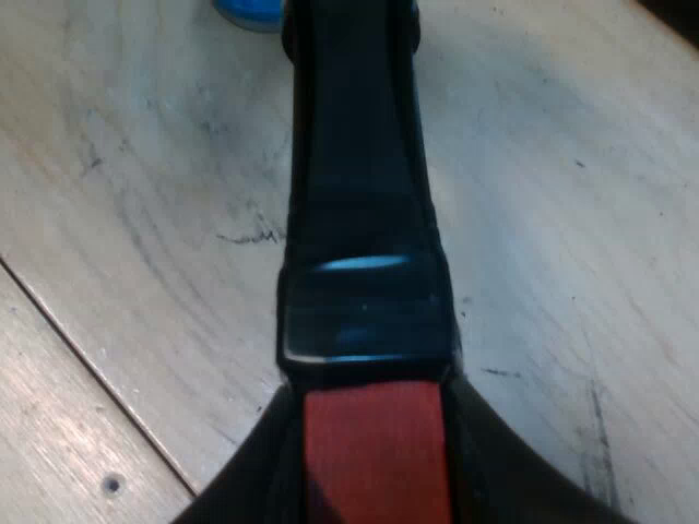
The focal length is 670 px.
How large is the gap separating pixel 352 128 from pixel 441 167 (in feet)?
0.464

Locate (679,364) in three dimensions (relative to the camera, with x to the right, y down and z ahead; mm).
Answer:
(106, 30, 223)

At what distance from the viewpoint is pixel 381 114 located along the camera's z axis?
0.108m

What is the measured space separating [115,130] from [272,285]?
0.275 ft

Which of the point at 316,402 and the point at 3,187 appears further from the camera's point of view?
the point at 3,187

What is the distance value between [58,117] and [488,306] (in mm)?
170

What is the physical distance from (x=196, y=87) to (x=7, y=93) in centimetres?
6.9

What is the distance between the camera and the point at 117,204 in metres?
0.236

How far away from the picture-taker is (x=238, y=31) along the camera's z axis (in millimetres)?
261

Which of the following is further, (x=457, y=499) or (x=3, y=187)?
(x=3, y=187)

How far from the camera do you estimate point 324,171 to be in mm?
104

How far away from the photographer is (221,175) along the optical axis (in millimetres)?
241

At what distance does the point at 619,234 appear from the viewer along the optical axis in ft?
0.779

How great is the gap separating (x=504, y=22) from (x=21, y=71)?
186 mm

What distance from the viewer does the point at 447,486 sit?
88 millimetres

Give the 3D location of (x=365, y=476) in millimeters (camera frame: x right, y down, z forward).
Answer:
(1, 27, 89)

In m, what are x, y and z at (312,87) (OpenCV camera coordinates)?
(-0.008, -0.031, 0.111)

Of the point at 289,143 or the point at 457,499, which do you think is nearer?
the point at 457,499

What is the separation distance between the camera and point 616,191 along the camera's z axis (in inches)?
9.56

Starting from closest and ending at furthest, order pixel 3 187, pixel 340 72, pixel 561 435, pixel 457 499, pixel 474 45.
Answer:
pixel 457 499, pixel 340 72, pixel 561 435, pixel 3 187, pixel 474 45

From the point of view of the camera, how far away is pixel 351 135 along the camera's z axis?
0.106 m

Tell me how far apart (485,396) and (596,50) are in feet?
0.473

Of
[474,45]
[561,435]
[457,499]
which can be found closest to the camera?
[457,499]
